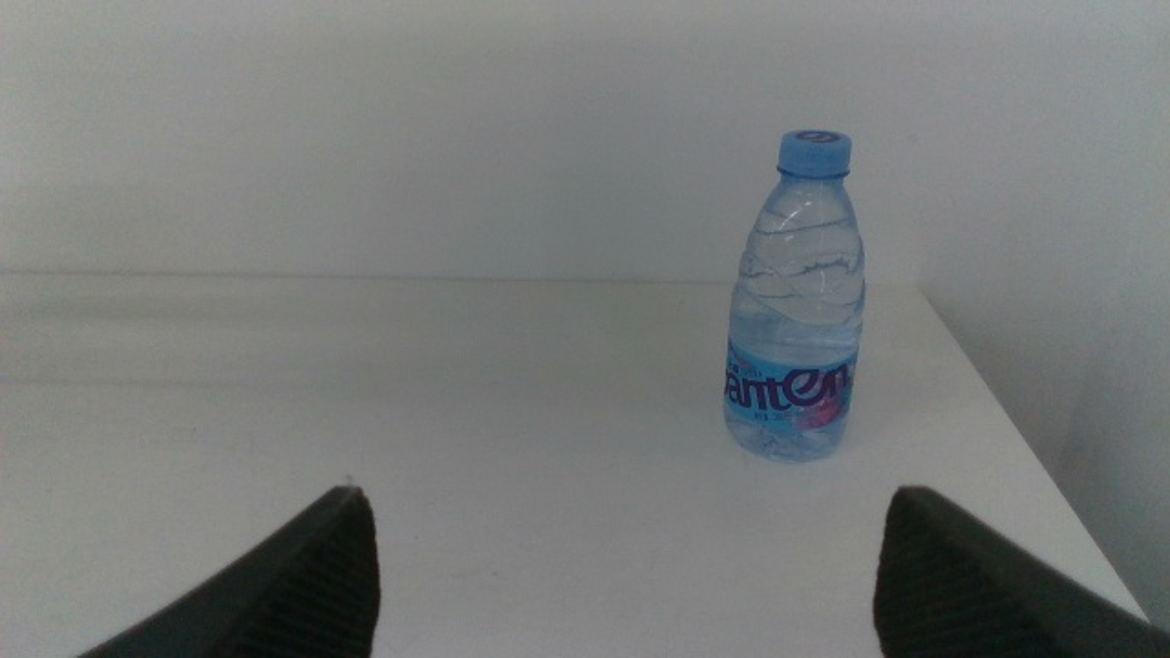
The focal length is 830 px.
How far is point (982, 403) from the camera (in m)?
0.499
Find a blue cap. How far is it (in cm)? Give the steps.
Pixel: (814, 148)
Edges: (779, 153), (849, 153)
Size in the image = 849 − 779 = 70 px
Real size ≈ 3.1 cm
Distance from the camera = focal length × real size ÷ size in the image = 830 × 3.1 ÷ 70 = 36.8 cm
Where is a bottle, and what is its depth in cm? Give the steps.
Pixel: (797, 298)
Edges: (776, 459), (823, 130)
Size in the image = √((823 − 776)² + (459 − 130)²) = 332 px
Real size ≈ 17.0 cm
Distance from the camera = focal length × real size ÷ size in the image = 830 × 17.0 ÷ 332 = 42.5 cm
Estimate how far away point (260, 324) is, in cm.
58.8
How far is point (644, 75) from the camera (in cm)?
57.5
